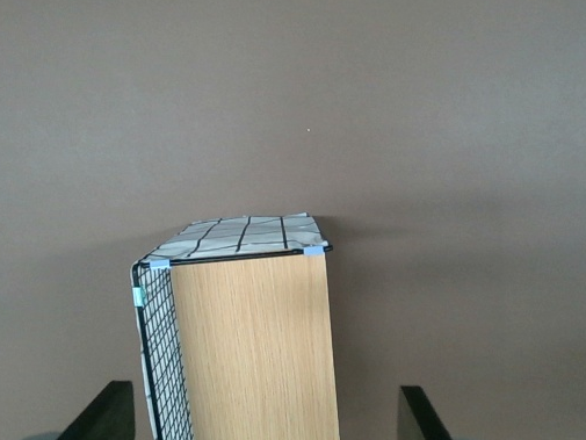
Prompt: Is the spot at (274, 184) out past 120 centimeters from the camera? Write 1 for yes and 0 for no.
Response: 0

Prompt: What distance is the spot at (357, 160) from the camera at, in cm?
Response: The spot at (357, 160) sits about 57.6 centimeters away.

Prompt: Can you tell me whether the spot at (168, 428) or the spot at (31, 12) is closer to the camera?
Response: The spot at (168, 428) is closest.

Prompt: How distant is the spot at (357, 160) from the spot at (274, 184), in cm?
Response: roughly 11.0 centimeters

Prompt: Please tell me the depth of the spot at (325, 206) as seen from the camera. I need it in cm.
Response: It's about 58.3 centimeters away.

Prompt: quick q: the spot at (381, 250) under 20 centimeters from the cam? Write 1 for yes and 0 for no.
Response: 0

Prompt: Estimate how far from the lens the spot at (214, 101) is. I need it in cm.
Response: Estimated at 56.2 centimeters.

